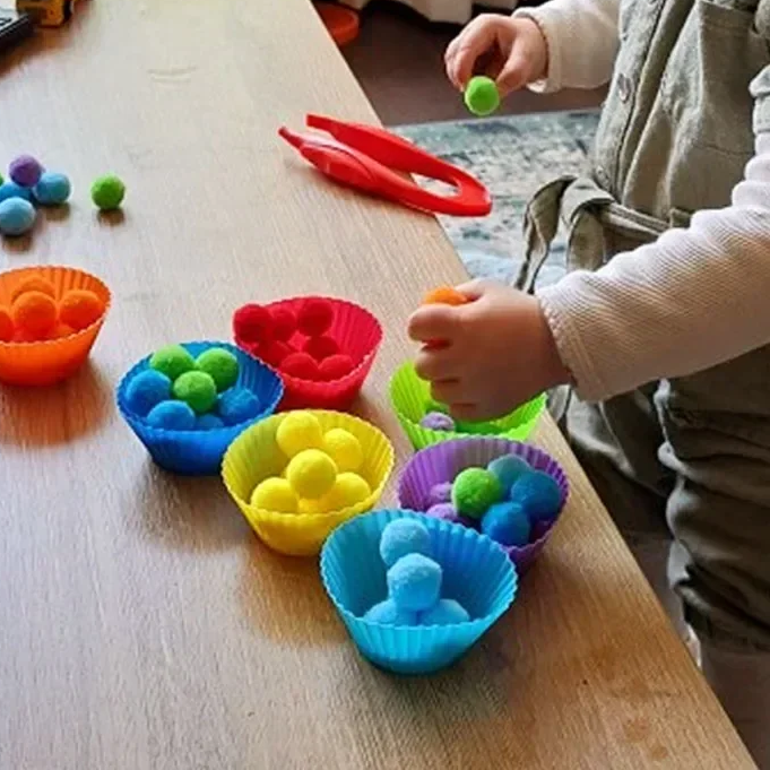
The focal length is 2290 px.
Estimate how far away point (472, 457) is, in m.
0.966
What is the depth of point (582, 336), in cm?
97.4
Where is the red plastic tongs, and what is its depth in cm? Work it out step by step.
Pixel: (386, 167)
Edge pixels: (282, 127), (490, 206)
Size in pixels = sqrt((490 - 282)^2 + (206 - 127)^2) = 222 px
Physical size: about 11.8 cm
Distance from the camera = focal length * physical size / size in pixels = 2290 * 11.8 / 222 = 121.7 cm
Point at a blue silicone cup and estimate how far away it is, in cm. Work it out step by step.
Pixel: (461, 585)
Edge pixels: (321, 578), (511, 603)
Size in pixels = sqrt((511 - 321)^2 + (603 - 578)^2) = 192 px
Physical size: about 7.6 cm
Distance from the camera = focal length * physical size / size in pixels = 2290 * 7.6 / 192 = 90.6 cm
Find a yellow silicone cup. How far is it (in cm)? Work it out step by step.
Pixel: (273, 461)
Edge pixels: (234, 500), (392, 457)
Size in pixels = sqrt((392 - 234)^2 + (500 - 457)^2) = 164 px
Physical size: about 6.9 cm
Distance from the camera = focal length * physical size / size in pixels = 2290 * 6.9 / 164 = 96.3 cm
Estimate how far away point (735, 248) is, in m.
0.986
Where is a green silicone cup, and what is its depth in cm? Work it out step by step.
Pixel: (417, 406)
Edge pixels: (390, 400), (534, 429)
Size in pixels = sqrt((534 - 390)^2 + (429 - 400)^2) = 147 px
Physical size: about 6.5 cm
Distance from the camera = focal length * physical size / size in pixels = 2290 * 6.5 / 147 = 101.3 cm
